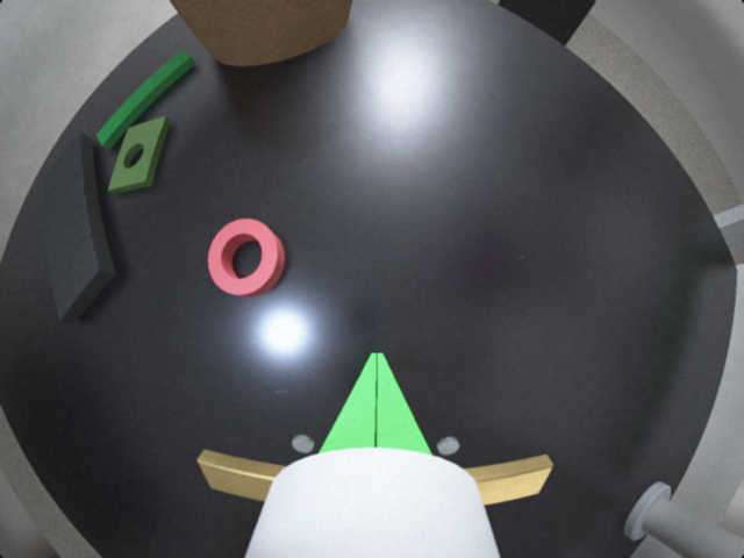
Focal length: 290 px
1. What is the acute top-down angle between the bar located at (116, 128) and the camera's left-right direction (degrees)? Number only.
49
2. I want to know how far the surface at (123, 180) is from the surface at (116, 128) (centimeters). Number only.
8.8
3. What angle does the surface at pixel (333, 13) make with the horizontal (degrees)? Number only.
81
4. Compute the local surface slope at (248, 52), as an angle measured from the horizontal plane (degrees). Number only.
80
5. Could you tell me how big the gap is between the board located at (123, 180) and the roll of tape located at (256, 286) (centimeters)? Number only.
11.4
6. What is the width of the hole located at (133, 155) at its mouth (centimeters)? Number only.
2.9
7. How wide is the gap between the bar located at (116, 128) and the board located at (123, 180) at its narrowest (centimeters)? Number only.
1.9
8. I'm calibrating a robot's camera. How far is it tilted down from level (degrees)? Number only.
82
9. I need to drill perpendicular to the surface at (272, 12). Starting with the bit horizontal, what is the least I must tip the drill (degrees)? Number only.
7
